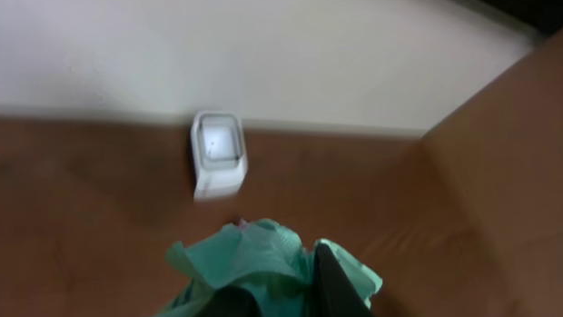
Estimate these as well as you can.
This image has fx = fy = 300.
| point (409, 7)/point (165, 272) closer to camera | point (165, 272) |
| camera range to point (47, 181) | 0.443 meters |
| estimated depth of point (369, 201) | 0.747 meters |
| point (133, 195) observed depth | 0.488 meters |
